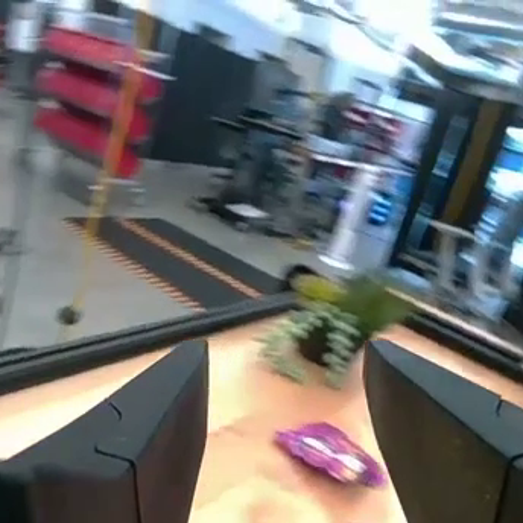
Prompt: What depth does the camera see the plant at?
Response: about 20.1 inches

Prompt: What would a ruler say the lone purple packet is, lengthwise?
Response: about 3.3 inches

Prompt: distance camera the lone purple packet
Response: about 14.5 inches

